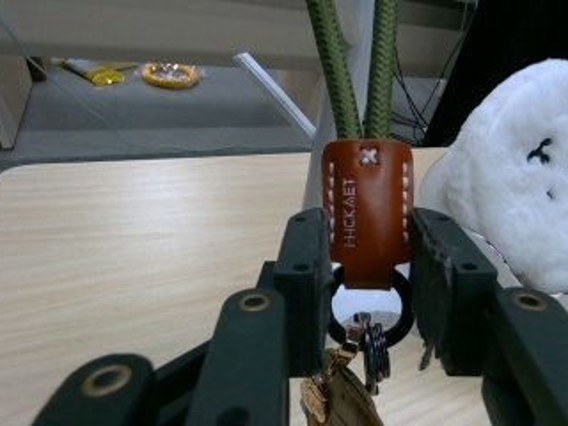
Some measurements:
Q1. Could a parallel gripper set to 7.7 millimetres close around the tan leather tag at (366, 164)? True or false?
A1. False

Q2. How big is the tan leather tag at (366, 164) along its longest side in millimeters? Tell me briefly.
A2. 33 millimetres, roughly.

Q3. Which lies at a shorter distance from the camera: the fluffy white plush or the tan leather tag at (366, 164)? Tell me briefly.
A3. It looks like the tan leather tag is nearer.

